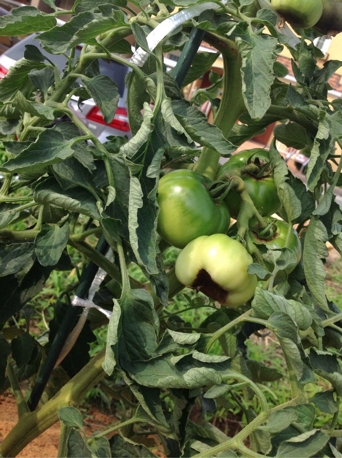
Side to side, the width of the unripe tomato fruit at 188,209 is about 61 mm.
Side to side, the width of the green tomato at 217,269 is about 66 mm.
Side to side, the width of the tomato stem at 225,113 is about 20 mm.
Looking through the camera, the green tomato at 217,269 is about 553 mm away.
By my estimate, the tomato stem at 225,113 is 650 mm from the camera.
The unripe tomato fruit at 188,209 and the white plastic tie at 92,293 sit about 173 mm from each other.
